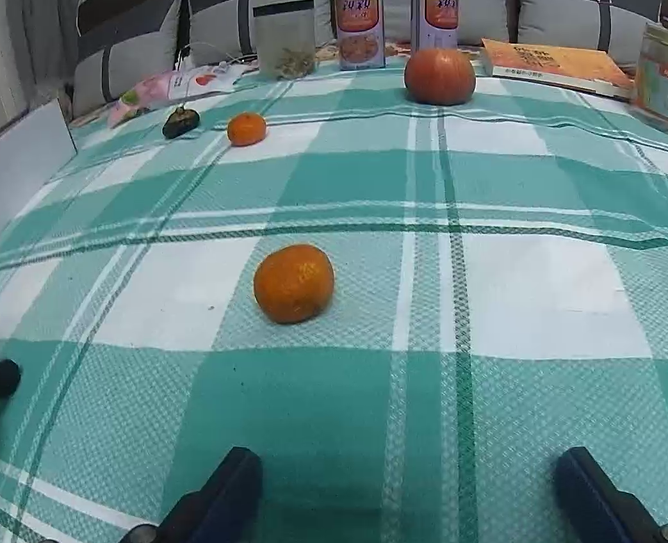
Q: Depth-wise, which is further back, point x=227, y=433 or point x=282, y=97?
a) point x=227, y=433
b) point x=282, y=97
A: b
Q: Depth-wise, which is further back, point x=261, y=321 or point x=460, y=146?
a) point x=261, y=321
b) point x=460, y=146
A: b
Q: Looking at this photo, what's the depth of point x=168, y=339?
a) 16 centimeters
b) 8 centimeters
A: a
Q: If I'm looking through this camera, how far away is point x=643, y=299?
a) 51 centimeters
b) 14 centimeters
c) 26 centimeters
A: b
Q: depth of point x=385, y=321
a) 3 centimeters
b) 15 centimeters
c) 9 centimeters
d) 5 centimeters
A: b
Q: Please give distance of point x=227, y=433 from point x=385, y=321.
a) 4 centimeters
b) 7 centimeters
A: b
